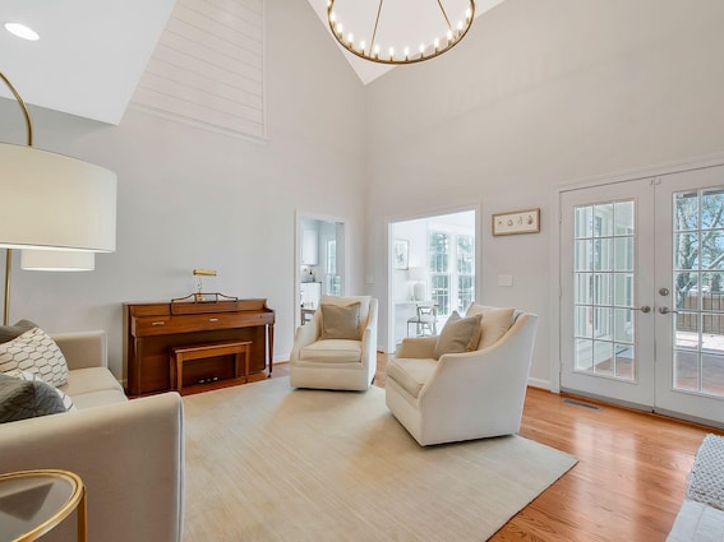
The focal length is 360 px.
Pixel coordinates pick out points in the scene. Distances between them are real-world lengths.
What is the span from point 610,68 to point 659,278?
6.23 ft

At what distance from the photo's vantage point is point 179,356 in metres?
3.54

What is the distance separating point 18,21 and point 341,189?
3639 mm

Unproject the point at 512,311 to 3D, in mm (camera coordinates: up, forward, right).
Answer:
(-295, 2555, 1089)

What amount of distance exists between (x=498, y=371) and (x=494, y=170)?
2.45 metres

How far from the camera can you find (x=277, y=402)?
3226 millimetres

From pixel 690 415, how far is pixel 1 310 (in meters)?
5.79

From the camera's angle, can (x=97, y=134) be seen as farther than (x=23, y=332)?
Yes

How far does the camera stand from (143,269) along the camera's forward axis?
383 cm

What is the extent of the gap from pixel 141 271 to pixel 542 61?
4623 mm

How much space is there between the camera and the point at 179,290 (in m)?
4.04

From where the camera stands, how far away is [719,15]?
2.60m

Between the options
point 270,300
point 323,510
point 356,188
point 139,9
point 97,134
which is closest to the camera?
point 323,510

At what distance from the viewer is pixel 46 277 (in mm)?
3419

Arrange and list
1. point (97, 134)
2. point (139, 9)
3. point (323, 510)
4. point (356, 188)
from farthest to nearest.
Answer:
point (356, 188) > point (97, 134) > point (139, 9) > point (323, 510)

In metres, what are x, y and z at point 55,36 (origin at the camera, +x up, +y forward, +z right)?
(1.47, 2.33, -1.91)

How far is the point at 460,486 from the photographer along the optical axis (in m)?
1.89

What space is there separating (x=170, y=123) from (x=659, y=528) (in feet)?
16.6

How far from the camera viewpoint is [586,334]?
3315mm

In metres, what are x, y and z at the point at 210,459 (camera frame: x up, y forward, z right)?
(-1.16, 2.24, -0.93)

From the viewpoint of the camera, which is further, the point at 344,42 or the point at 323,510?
the point at 344,42

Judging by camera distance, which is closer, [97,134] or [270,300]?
[97,134]

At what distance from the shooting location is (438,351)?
278 centimetres
